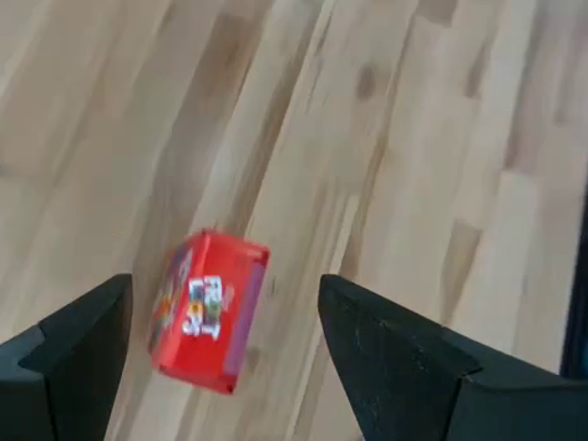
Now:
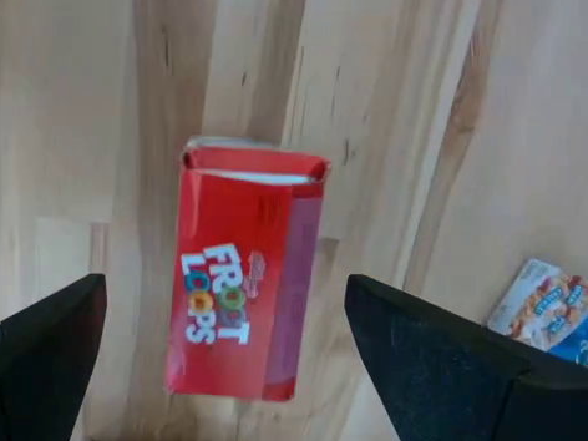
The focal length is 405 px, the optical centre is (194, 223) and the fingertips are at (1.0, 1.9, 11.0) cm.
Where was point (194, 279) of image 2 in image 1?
[195, 293]
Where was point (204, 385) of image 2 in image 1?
[186, 364]
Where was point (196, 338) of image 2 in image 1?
[188, 330]
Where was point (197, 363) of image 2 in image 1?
[185, 348]
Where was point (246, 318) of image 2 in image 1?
[218, 323]
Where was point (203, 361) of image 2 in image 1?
[189, 348]
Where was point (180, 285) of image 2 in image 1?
[185, 297]
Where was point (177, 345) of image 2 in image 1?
[176, 334]
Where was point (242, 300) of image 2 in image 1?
[219, 311]
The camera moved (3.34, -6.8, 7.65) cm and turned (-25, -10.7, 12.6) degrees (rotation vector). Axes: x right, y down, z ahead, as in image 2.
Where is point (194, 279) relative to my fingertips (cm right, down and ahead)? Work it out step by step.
In image 1: (195, 293)
Lens distortion: small
Corrected for the turn = (195, 293) rotated by (25, 10.7, -12.6) degrees = (269, 103)
Shift in y = 103 - 279 = -176 px
Pixels from centre = 103 - 223 = -120 px
Depth = (focal length * move down - pixels from centre * move ahead) / shift = (405 * (-6.8) - (-120) * 7.65) / (-176) = (-2754 - (-918)) / (-176) = -1836 / (-176) = 10.4 cm
Right of the camera = (x - centre x) * depth / focal length = (194 - 194) * 10.4 / 405 = 0.0 cm
Down from the camera = (y - centre y) * depth / focal length = (279 - 223) * 10.4 / 405 = 1.4 cm
Offset = (right, down, depth) - fingertips = (0.0, 1.4, 10.4) - (1.0, 1.9, 11.0) = (-1.0, -0.5, -0.6) cm
Is that point where the fingertips would close? yes
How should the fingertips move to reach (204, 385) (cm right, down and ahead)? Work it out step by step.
In image 1: (186, 364)
Lens distortion: small
Corrected for the turn = (186, 364) rotated by (25, 10.7, -12.6) degrees = (272, 174)
Shift in y = 174 - 385 = -211 px
Pixels from centre = 174 - 223 = -49 px
Depth = (focal length * move down - pixels from centre * move ahead) / shift = (405 * (-6.8) - (-49) * 7.65) / (-211) = (-2754 - (-374.85)) / (-211) = -2379.15 / (-211) = 11.3 cm
Right of the camera = (x - centre x) * depth / focal length = (204 - 194) * 11.3 / 405 = 0.3 cm
Down from the camera = (y - centre y) * depth / focal length = (385 - 223) * 11.3 / 405 = 4.5 cm
Offset = (right, down, depth) - fingertips = (0.3, 4.5, 11.3) - (1.0, 1.9, 11.0) = (-0.7, 2.6, 0.3) cm
Is that point where the fingertips would close? no
